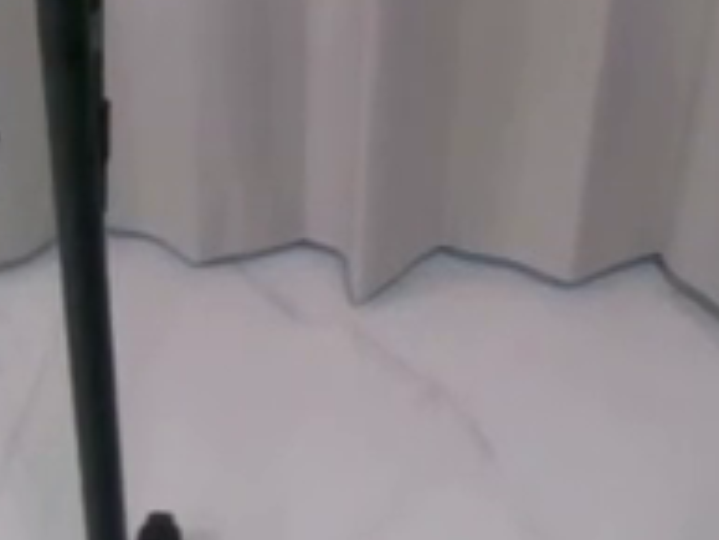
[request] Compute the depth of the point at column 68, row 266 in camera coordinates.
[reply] 0.55 m
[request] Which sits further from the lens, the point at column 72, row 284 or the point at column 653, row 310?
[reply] the point at column 653, row 310
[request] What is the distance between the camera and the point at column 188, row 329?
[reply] 1.26 m
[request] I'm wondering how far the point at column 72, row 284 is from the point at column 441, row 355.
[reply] 0.73 m
